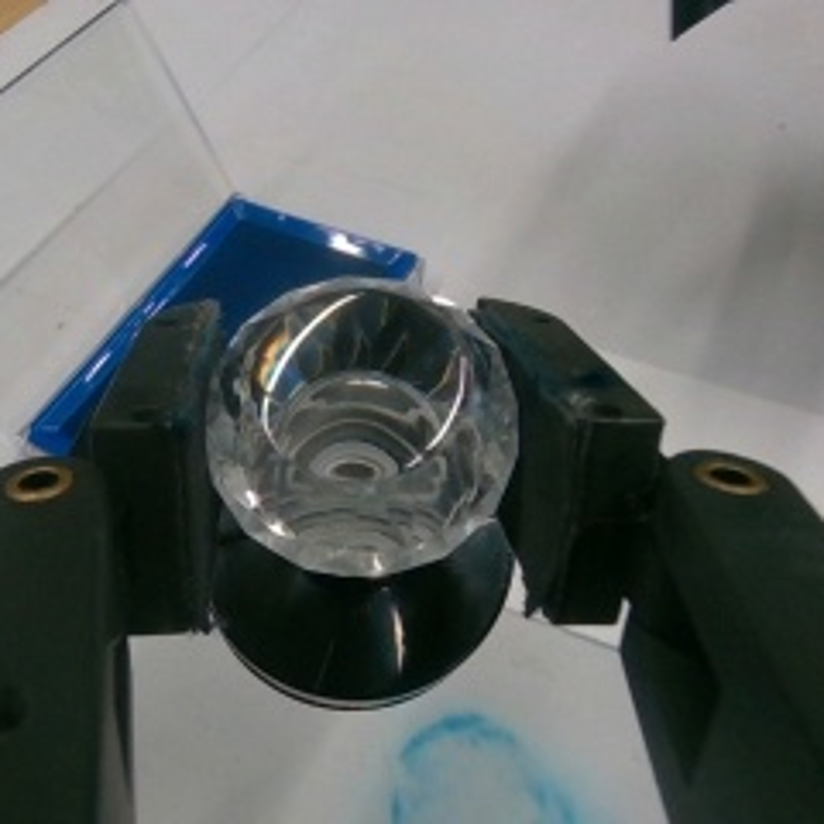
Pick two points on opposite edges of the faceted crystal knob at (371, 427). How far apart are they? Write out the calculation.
Physical size ≈ 3.5 cm
Edge pixels: (211, 427), (513, 427)
Apparent size = 513 - 211 = 302 px
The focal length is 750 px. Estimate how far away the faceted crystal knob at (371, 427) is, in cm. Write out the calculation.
Distance = focal length × physical size / apparent size = 750 × 3.5 / 302 = 8.7 cm
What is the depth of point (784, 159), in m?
0.32
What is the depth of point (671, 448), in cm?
24.5
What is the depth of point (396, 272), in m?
0.28
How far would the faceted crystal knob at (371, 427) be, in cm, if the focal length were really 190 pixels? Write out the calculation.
Distance = focal length × physical size / apparent size = 190 × 3.5 / 302 = 2.2 cm
